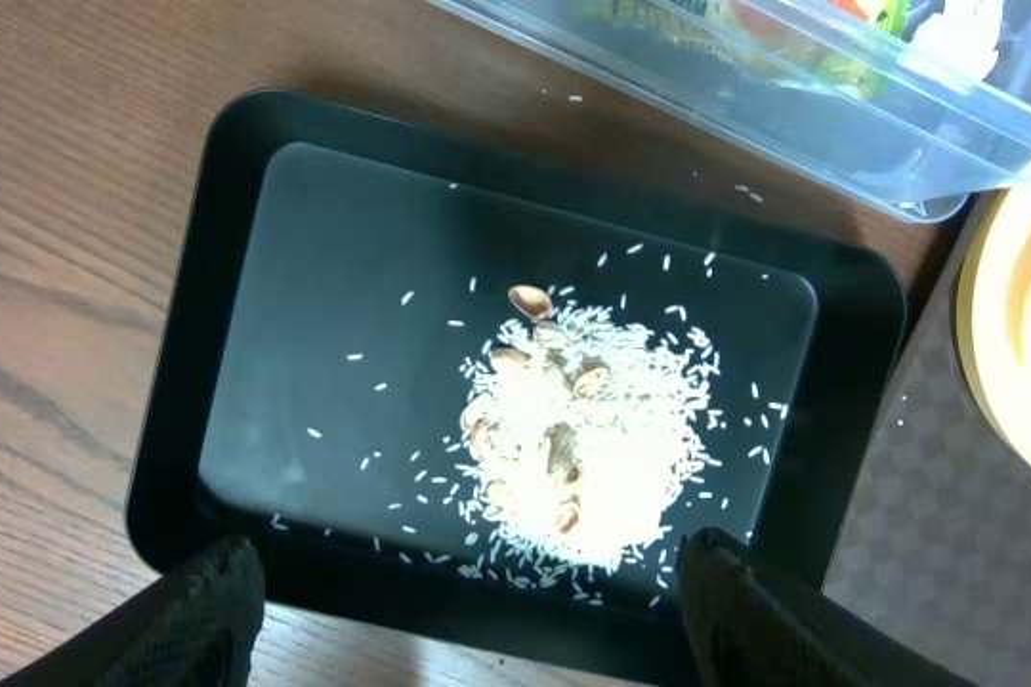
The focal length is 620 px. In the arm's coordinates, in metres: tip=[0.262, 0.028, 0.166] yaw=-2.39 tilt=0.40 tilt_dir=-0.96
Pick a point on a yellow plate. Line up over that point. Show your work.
Yellow plate: at (1014, 292)
Where the gripper would land: (438, 399)
Error right in the image ≈ 0.245 m
Error up in the image ≈ 0.049 m
Image right, in the arm's axes = (cos(yaw), sin(yaw)) = (cos(-2.39), sin(-2.39)) = (-0.731, -0.683)
Image up, in the arm's axes = (-sin(yaw), cos(yaw)) = (0.683, -0.731)
Move = error right × image right + error up × image up = 0.245 × (-0.731, -0.683) + 0.049 × (0.683, -0.731) = (-0.146, -0.203) m
Target = tip + move = (0.262, 0.028) + (-0.146, -0.203) = (0.116, -0.175) m
Length of the move = √((-0.146)² + (-0.203)²) = 0.250 m
Lined up to begin with (within 0.02 m)? 0.250 ≥ 0.02, so no
